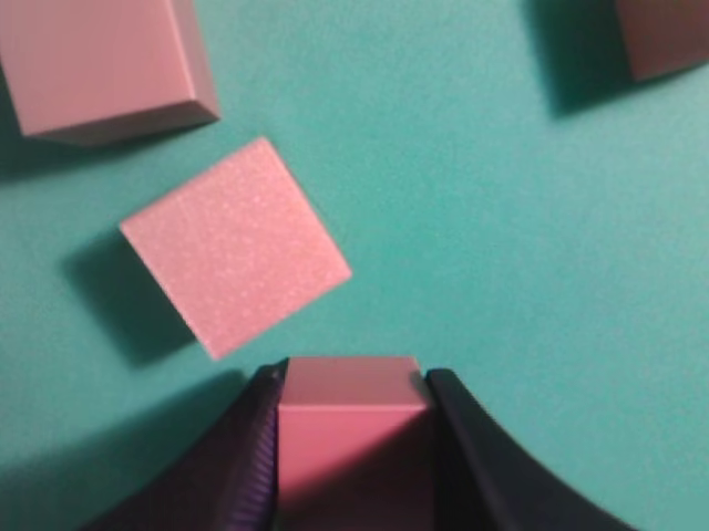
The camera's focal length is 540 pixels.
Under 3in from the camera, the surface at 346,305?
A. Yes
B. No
B.
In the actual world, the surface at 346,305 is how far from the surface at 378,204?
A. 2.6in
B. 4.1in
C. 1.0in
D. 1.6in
C.
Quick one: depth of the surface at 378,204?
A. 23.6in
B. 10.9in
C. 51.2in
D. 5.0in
D.
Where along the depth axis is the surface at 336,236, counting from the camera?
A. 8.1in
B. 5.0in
B.
